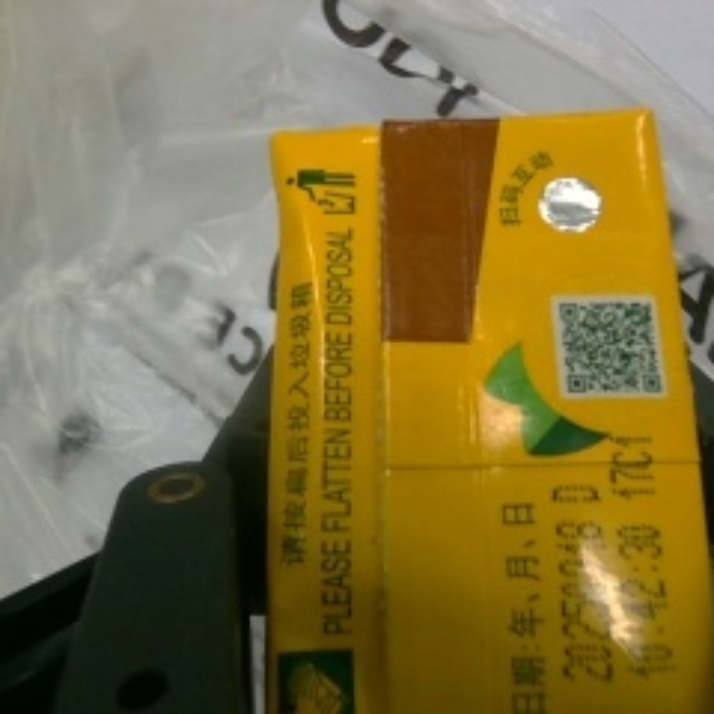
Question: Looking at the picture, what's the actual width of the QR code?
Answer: 11 mm

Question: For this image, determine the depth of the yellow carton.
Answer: 68 mm

